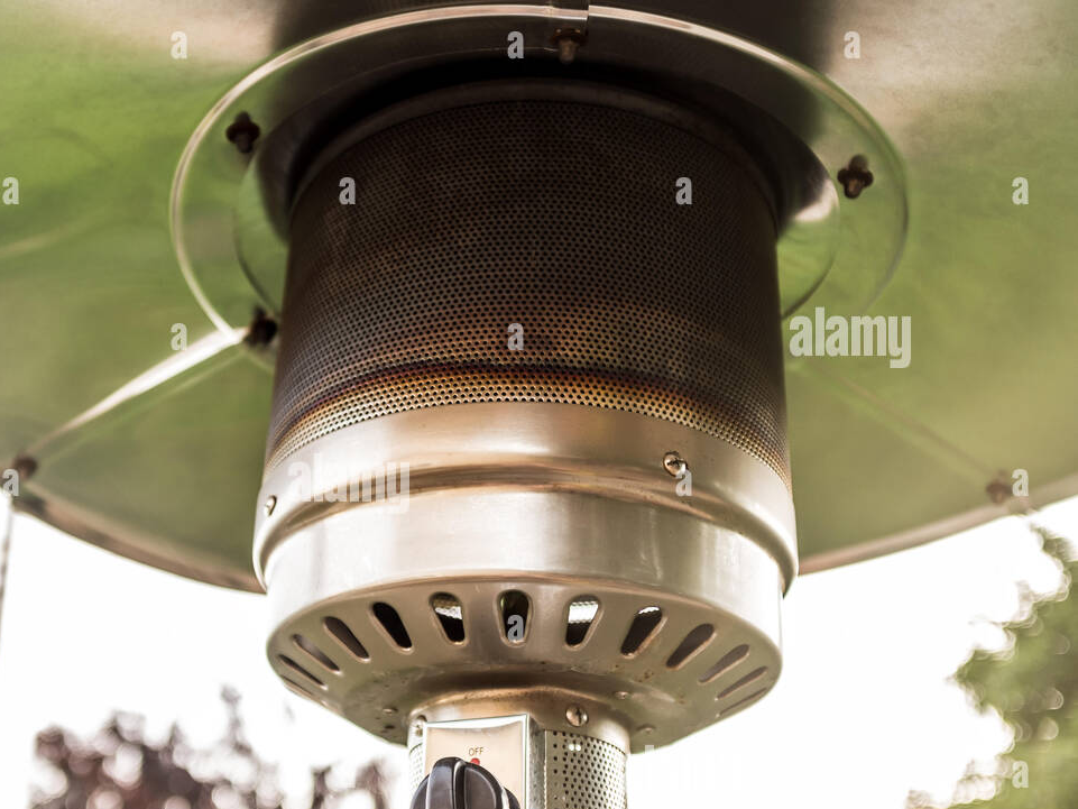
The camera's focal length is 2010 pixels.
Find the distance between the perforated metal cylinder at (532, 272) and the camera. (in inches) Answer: 37.5 in.
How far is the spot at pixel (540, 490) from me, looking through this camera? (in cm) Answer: 91.1 cm.
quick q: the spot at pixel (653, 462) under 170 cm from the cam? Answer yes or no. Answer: Yes.
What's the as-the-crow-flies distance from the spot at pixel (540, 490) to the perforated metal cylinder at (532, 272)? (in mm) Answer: 113 mm.
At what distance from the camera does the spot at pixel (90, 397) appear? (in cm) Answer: 117.9 cm.
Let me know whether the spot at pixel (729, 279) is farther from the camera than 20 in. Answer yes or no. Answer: Yes.
